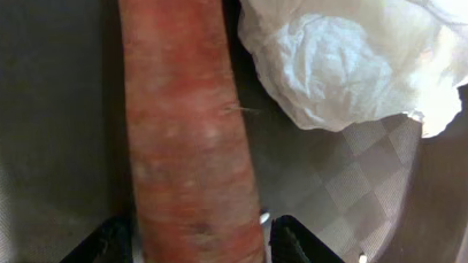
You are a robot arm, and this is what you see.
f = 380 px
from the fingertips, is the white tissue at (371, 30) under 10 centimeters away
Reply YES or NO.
YES
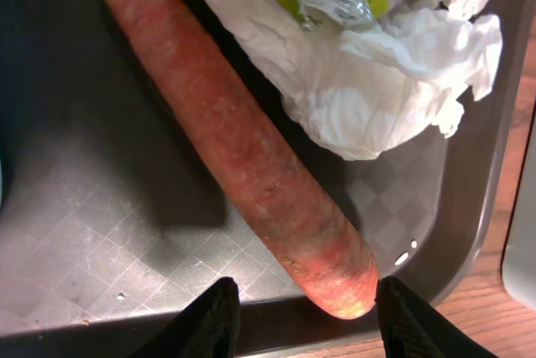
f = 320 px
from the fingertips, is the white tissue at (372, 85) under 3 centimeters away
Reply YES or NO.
NO
